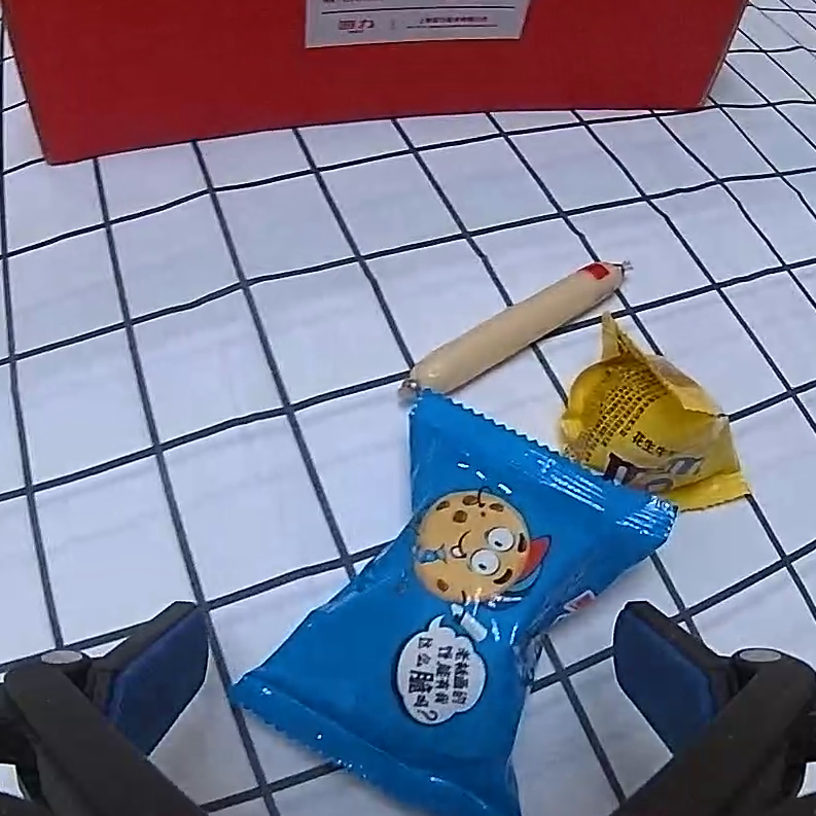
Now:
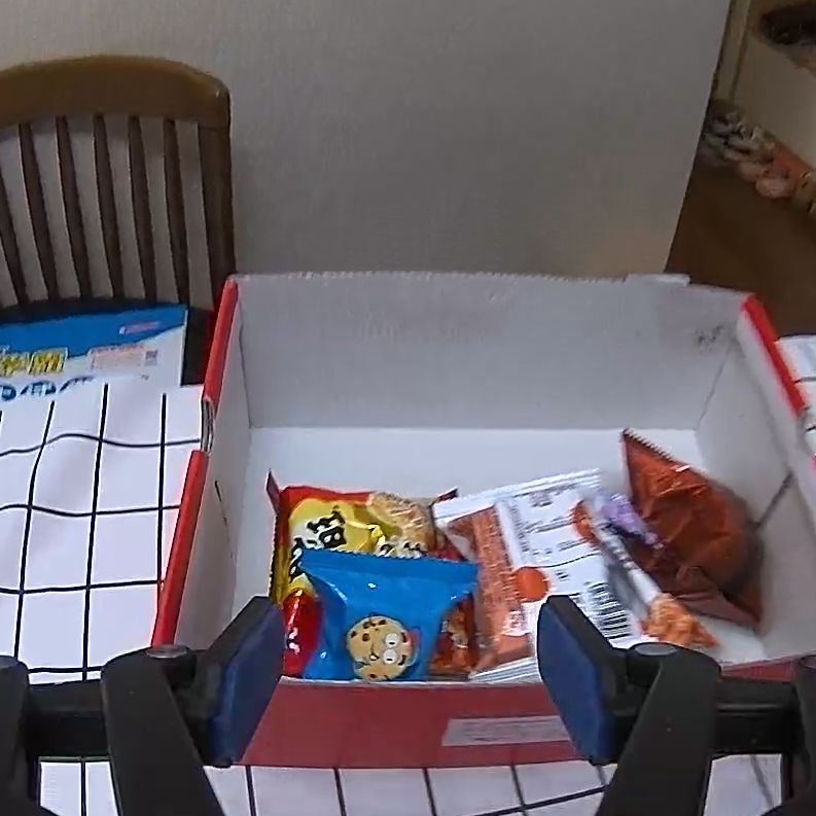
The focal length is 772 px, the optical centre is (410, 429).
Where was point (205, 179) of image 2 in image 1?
out of view
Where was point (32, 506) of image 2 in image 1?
out of view
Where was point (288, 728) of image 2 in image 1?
[131, 15]
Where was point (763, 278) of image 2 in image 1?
hidden
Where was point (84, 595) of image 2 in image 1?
out of view
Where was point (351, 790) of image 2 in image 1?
[212, 154]
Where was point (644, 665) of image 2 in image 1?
on the gripper
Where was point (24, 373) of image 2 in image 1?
out of view
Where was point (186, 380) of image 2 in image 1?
hidden
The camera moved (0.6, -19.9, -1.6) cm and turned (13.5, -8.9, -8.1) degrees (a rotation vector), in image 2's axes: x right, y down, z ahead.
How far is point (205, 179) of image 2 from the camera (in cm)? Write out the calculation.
In image 1: out of view, so can't triangulate
Depth by eye ≈ 90.7 cm
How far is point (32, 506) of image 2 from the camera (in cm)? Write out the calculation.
In image 1: out of view, so can't triangulate
Depth by eye ≈ 38.5 cm
